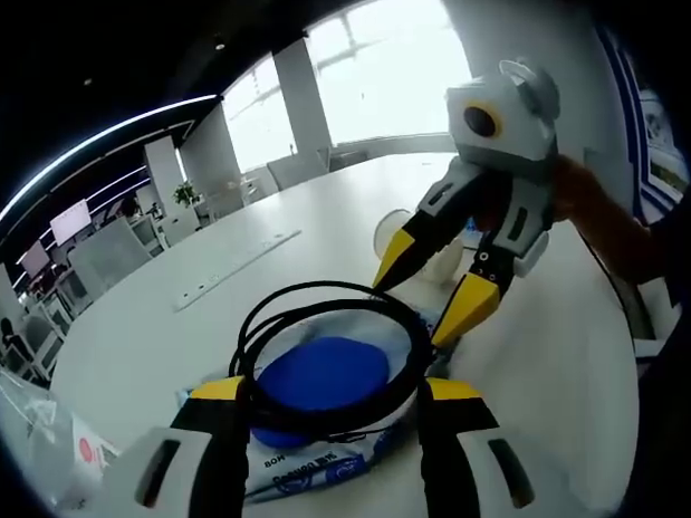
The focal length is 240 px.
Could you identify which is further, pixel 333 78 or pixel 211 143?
pixel 211 143

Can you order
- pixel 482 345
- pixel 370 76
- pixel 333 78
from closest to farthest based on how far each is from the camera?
pixel 482 345
pixel 370 76
pixel 333 78

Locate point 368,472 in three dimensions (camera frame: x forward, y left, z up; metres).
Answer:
(0.099, -0.016, -0.129)

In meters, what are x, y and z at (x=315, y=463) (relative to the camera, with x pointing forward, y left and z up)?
(0.101, 0.017, -0.122)

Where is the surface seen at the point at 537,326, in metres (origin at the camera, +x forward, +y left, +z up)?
(0.159, -0.179, -0.059)

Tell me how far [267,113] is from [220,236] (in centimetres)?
348.8

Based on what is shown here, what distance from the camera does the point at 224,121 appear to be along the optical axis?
370.7 centimetres

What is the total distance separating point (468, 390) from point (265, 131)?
13.696 ft

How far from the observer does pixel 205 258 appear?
0.503 meters

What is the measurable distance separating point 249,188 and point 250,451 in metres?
3.153

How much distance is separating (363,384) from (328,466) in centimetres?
6.1

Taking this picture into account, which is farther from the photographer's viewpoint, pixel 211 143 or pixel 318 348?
pixel 211 143

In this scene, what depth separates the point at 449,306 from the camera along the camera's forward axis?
0.409 feet

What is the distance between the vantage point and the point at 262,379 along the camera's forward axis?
0.523 feet

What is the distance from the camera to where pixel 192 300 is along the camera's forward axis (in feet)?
1.091

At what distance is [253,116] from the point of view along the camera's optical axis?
3.333 meters

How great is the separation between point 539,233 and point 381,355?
0.137 m

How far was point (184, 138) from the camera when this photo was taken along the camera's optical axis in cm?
470.3

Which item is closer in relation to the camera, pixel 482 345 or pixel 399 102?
pixel 482 345

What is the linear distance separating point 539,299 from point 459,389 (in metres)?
0.187

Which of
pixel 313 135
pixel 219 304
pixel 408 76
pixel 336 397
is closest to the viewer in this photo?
pixel 336 397

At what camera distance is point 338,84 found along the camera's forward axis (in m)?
2.310

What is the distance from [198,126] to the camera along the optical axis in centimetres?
423.9
